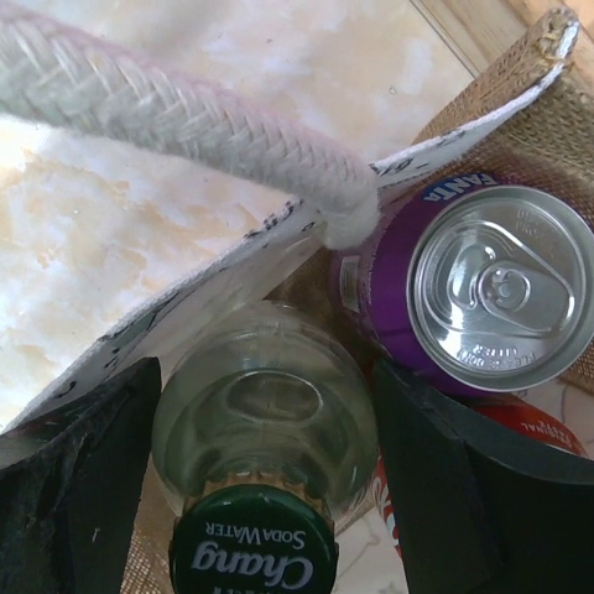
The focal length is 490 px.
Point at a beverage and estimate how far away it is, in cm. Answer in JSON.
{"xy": [267, 444], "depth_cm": 10.8}
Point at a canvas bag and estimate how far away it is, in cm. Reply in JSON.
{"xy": [564, 142], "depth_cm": 9.8}
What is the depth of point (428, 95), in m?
0.233
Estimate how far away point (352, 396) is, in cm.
12.8
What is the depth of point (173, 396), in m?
0.124
